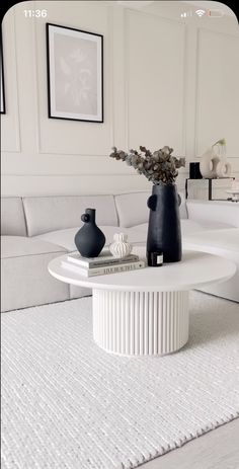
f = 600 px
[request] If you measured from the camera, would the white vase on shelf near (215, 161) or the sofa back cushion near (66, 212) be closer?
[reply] sofa back cushion
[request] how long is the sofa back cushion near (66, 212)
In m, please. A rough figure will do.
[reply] 0.62
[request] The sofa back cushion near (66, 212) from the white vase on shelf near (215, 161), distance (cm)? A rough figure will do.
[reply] 143
